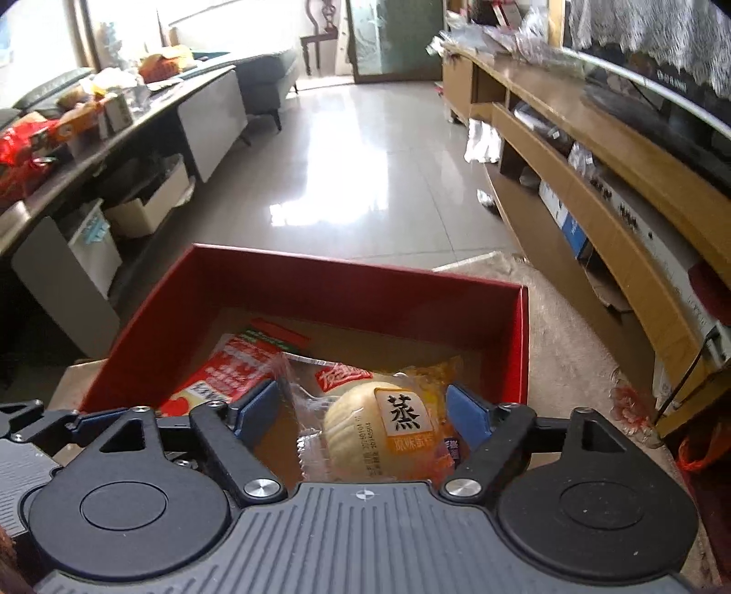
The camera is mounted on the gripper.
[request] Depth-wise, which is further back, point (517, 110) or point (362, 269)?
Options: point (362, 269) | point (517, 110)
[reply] point (517, 110)
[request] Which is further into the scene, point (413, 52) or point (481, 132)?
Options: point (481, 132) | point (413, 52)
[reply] point (413, 52)
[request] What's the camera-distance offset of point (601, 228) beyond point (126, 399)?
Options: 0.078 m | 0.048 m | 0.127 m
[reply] 0.127 m
